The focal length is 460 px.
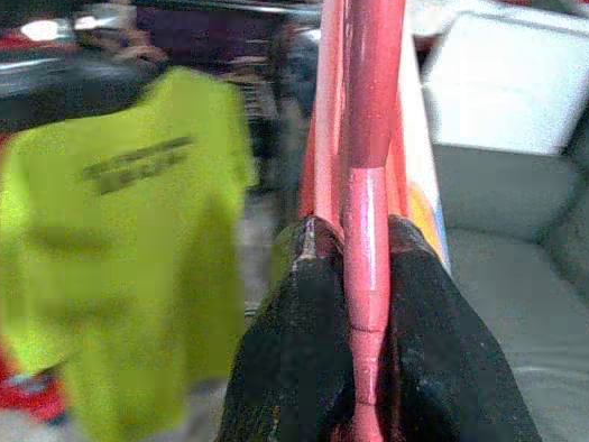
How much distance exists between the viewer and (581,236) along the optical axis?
813 mm

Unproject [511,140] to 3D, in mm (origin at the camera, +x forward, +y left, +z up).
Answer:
(914, -452, 167)

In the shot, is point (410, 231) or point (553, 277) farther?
point (553, 277)

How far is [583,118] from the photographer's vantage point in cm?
92.2

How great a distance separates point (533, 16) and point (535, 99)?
0.525ft

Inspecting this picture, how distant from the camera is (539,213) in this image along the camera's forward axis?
0.881 meters

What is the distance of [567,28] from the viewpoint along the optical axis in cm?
83.0

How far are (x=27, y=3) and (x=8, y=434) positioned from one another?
3.242 ft

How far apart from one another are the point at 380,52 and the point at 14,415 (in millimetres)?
1109

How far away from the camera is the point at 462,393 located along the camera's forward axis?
56 mm

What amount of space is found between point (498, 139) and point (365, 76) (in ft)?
3.127

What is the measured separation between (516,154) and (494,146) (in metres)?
0.052

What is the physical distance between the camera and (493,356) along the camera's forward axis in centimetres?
6.2

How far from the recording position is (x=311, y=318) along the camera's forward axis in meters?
0.063

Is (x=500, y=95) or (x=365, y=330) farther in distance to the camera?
(x=500, y=95)

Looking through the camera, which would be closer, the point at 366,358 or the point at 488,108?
the point at 366,358

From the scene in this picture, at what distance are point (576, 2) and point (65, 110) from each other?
1.273 m

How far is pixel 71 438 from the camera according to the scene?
2.947 ft

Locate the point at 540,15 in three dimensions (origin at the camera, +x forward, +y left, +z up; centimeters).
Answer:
(81.8, -46.8, 39.2)

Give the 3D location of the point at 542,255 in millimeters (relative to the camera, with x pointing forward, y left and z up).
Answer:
(860, -485, -67)

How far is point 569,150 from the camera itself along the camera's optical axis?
93.8cm
